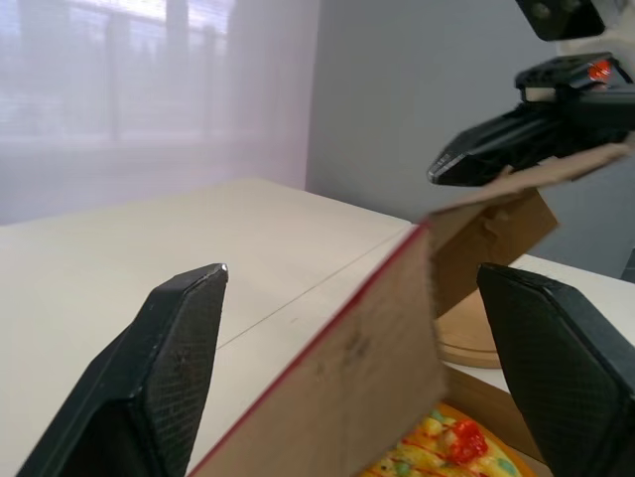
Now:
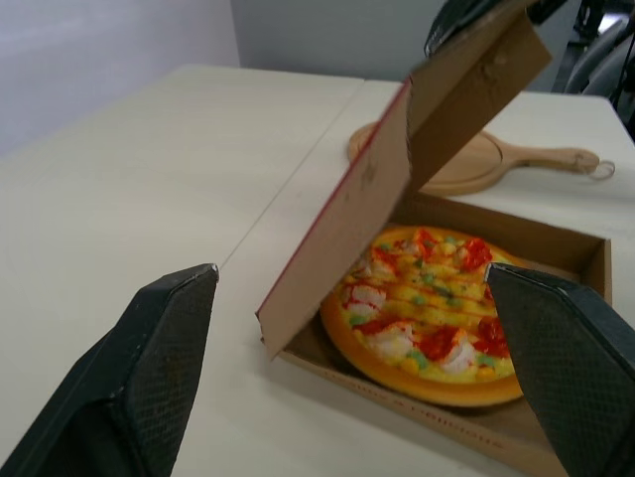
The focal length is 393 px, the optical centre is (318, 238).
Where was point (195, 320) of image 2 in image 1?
on the gripper
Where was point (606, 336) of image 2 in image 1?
on the gripper
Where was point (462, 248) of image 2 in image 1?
[450, 431]
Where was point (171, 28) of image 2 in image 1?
[248, 146]
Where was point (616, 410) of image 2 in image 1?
on the gripper
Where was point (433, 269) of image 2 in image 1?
[410, 454]
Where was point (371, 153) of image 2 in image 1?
moved
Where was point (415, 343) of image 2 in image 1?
out of view
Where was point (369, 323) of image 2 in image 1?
out of view
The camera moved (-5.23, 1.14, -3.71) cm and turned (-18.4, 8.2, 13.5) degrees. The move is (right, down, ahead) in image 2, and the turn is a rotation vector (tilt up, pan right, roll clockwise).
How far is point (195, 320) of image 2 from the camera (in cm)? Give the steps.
Match in image 1: it moves with the camera, so can't triangulate
Estimated depth ≈ 8.4 cm
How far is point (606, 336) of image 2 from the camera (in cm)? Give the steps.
Match in image 1: it moves with the camera, so can't triangulate
Estimated depth ≈ 6.3 cm
